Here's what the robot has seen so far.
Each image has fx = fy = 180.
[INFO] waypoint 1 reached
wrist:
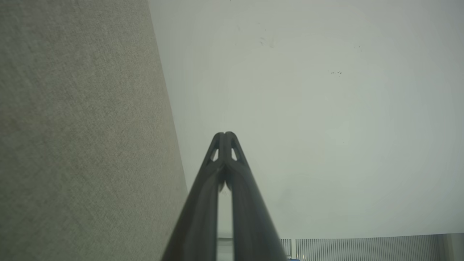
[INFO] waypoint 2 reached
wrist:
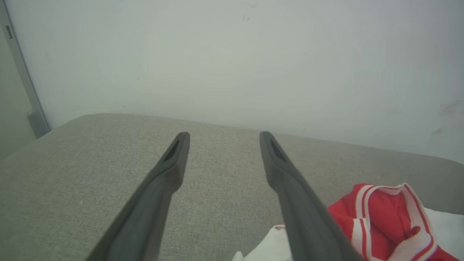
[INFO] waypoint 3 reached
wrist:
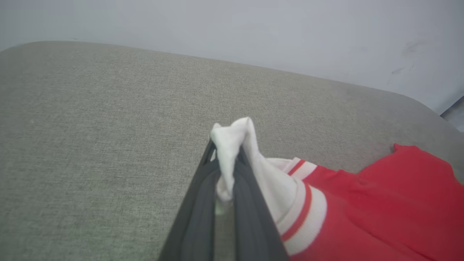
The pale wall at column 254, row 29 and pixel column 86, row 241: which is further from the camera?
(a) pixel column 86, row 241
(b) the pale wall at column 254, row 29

(b)

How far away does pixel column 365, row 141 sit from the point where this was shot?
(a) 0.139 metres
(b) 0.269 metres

(b)

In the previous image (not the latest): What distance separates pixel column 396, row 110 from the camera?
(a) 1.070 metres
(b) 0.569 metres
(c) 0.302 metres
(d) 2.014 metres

(b)

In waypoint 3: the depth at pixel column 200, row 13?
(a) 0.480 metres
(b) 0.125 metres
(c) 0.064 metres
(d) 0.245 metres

(a)

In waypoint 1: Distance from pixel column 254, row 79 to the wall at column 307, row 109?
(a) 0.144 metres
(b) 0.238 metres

(b)

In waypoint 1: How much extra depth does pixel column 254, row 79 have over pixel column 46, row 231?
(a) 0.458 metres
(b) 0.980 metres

(a)

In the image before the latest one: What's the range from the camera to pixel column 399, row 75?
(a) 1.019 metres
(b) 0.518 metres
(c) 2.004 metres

(b)

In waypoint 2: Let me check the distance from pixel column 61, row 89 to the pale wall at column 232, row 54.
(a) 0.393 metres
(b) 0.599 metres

(b)

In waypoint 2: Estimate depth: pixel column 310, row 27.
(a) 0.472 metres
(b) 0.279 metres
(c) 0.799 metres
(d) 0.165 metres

(a)

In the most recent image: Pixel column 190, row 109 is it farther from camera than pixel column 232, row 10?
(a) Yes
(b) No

(b)

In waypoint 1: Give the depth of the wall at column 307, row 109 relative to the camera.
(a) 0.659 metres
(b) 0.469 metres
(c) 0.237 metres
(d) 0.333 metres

(a)

